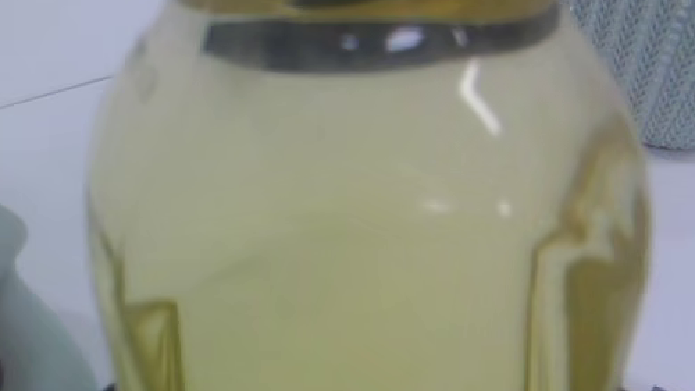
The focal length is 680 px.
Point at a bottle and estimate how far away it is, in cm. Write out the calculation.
Location: (367, 192)
Edge pixels: (89, 226), (647, 226)
Span in the image = 647 − 89 = 558 px
Actual span ≈ 21.5 cm
Distance = focal length × actual span ÷ span in the image = 680 × 21.5 ÷ 558 = 26.2 cm
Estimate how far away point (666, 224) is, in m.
0.268
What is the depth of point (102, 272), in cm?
24.3
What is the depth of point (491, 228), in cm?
27.2
